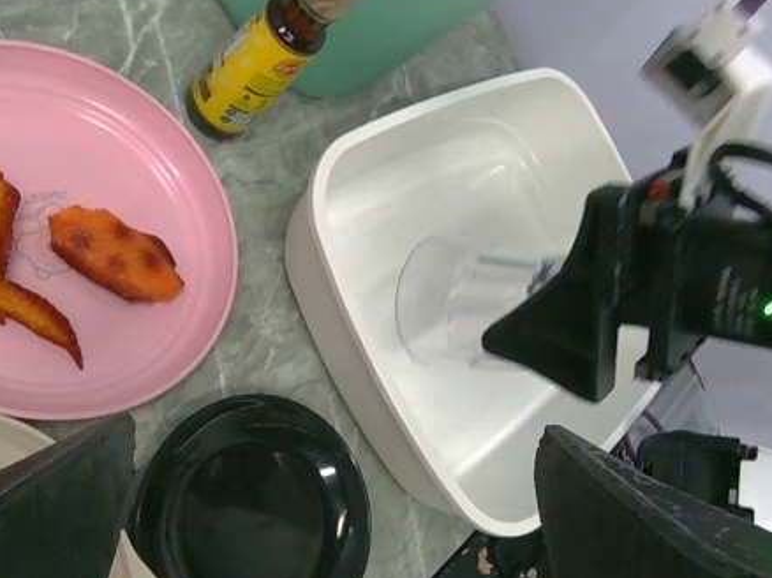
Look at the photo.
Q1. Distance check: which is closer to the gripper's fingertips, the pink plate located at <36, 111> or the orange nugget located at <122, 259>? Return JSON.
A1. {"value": "orange nugget"}

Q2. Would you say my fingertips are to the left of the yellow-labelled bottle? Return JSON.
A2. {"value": false}

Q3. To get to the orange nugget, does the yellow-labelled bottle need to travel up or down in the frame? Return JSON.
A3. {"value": "down"}

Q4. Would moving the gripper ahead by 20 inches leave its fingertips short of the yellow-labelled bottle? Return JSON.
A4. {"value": false}

